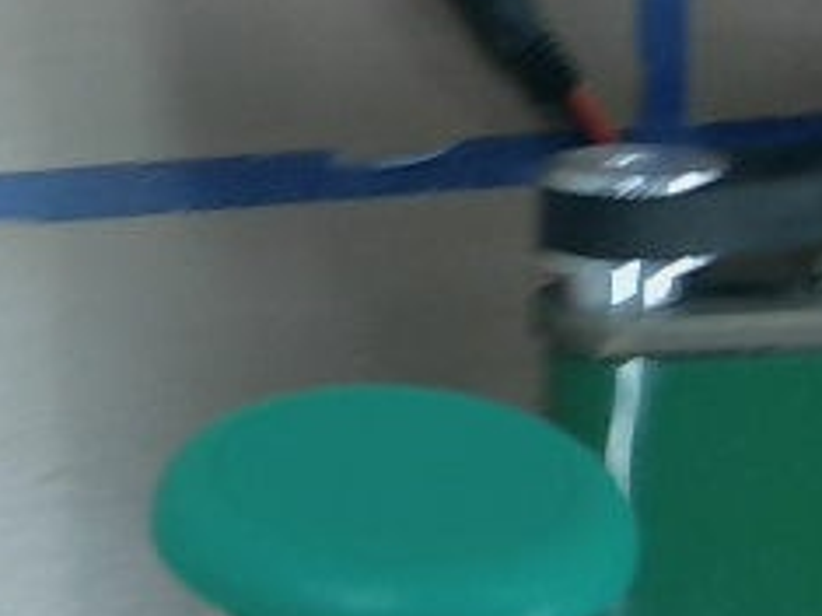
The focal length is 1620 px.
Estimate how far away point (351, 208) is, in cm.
30.9
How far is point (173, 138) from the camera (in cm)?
30.3
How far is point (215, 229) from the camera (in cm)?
30.8
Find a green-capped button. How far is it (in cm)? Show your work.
Location: (407, 526)
Edges: (159, 501), (633, 544)
Apparent size = sqrt((633 - 159)^2 + (544 - 501)^2) = 476 px
Physical size: about 3.8 cm
Distance from the camera = focal length * physical size / apparent size = 1620 * 3.8 / 476 = 12.9 cm
